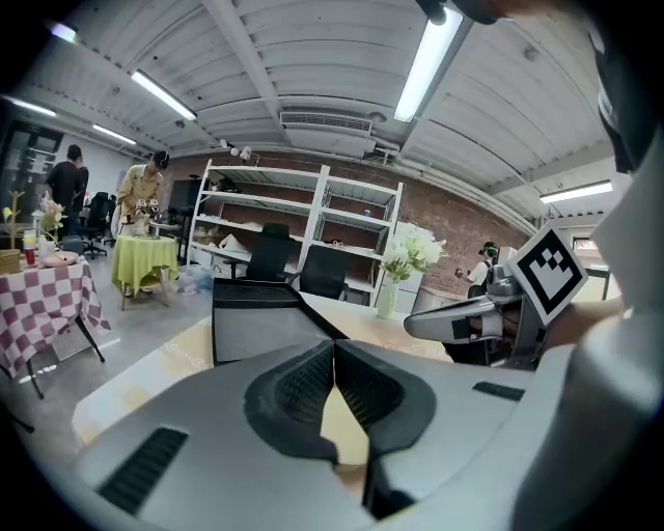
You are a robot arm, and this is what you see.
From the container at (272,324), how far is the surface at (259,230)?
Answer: About 1.86 m.
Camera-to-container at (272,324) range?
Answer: About 0.31 m.
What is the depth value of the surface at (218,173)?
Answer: About 2.22 m.
